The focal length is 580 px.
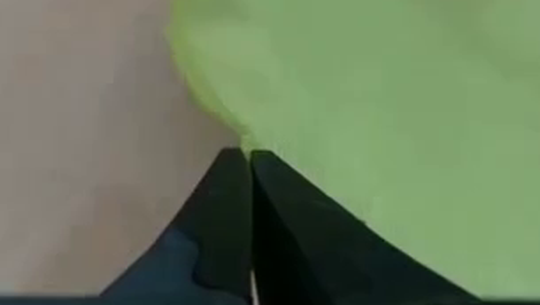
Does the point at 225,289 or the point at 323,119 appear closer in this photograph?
the point at 225,289

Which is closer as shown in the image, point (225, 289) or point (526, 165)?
point (225, 289)

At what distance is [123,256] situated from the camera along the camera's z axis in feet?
0.612

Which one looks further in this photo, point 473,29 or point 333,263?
point 473,29

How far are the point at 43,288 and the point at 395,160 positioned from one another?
12.3 cm

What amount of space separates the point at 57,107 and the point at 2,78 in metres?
0.022

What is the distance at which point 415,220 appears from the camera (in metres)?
0.201

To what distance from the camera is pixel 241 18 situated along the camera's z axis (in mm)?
201

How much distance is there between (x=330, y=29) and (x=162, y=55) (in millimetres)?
60

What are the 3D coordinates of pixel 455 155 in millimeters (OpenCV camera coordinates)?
(61, 0, 206)

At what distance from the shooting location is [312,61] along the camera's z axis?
203mm

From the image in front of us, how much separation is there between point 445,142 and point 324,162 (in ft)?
0.138

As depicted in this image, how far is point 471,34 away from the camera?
21.3cm

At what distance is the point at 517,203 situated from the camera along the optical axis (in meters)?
0.207

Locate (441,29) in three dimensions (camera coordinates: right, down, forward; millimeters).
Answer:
(60, -44, 212)

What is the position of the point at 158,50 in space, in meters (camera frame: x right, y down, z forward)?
(-0.039, -0.036, 0.197)

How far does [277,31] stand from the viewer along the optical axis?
0.202 meters

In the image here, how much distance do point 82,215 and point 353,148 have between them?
3.66 inches

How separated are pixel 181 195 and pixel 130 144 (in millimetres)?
24

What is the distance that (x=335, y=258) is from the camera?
0.070 meters

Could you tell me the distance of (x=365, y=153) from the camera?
0.662ft
